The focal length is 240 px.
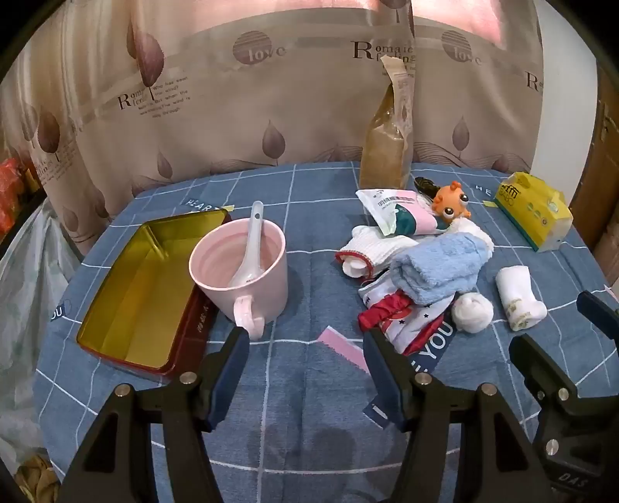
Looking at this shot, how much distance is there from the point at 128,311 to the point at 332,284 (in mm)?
287

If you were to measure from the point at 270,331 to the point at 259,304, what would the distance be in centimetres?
4.2

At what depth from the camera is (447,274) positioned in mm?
195

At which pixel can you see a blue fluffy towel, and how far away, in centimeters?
(438,266), 19.6 centimeters

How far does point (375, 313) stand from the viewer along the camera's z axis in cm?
21.0

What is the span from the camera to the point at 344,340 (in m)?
0.215

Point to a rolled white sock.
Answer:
(519, 298)

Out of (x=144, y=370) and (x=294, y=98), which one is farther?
(x=294, y=98)

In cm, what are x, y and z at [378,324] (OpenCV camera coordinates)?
(6.9, 5.5, 21.2)

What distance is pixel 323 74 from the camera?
351 millimetres

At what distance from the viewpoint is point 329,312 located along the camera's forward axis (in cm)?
24.1

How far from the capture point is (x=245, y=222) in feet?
0.797

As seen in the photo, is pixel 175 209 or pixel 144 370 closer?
pixel 144 370

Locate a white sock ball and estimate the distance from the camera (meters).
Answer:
[472, 311], 0.189 meters

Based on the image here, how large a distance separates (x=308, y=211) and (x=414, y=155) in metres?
0.320

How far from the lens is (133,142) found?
42.9 cm

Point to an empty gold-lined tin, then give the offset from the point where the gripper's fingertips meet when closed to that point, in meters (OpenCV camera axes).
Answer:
(130, 295), offset (-0.261, 0.008, 0.153)

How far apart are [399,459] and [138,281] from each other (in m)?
0.398

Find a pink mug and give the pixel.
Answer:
(239, 266)

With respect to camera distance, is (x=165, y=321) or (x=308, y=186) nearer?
(x=165, y=321)

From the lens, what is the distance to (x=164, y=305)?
274 millimetres

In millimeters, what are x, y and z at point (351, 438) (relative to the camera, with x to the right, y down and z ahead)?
(37, 138, 152)
